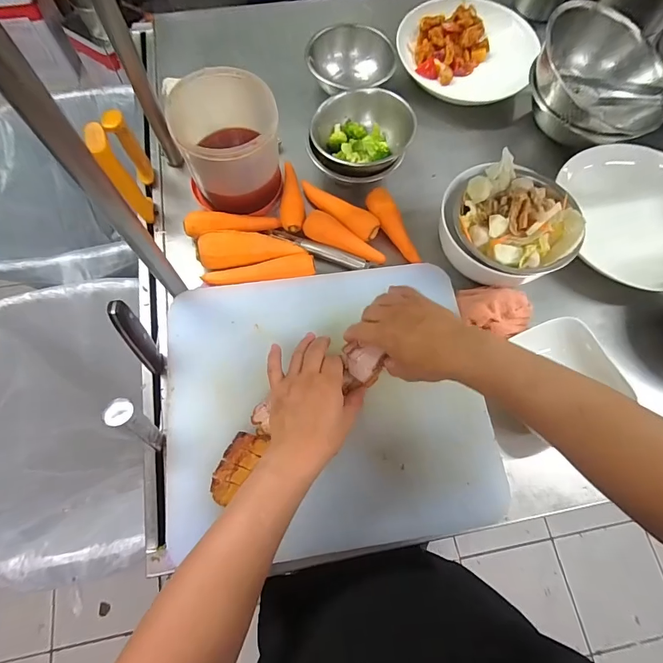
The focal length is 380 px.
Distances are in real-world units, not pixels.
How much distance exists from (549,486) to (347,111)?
59.3cm

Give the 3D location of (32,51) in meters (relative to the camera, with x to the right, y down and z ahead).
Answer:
(-1.288, -1.209, 1.652)

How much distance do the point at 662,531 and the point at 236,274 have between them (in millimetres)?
522

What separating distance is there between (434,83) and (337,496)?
0.716m

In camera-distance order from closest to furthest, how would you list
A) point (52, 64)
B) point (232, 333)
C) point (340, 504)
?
point (340, 504), point (232, 333), point (52, 64)

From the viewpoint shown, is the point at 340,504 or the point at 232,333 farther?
the point at 232,333

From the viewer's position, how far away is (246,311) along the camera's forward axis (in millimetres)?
520

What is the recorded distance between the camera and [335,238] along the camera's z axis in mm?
580

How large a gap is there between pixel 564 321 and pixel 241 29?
79.4cm

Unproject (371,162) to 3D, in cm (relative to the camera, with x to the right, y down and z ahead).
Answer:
(6.1, -25.5, 57.9)

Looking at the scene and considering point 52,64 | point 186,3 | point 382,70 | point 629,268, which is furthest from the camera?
point 52,64

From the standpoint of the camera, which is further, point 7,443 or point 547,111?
point 7,443

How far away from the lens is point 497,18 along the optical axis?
27.56 inches

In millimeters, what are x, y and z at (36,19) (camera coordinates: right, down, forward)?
(-1236, -1308, 1604)

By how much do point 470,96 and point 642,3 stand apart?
1.310 feet

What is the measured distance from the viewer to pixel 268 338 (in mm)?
510

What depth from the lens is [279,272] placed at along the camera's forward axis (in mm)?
553

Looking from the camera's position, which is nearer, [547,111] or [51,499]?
[547,111]

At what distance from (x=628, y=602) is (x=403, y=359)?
1279mm

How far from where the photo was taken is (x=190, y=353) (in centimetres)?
49.1

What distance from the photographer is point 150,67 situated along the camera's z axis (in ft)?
2.313

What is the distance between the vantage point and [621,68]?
2.098ft

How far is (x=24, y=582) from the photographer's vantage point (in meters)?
0.558
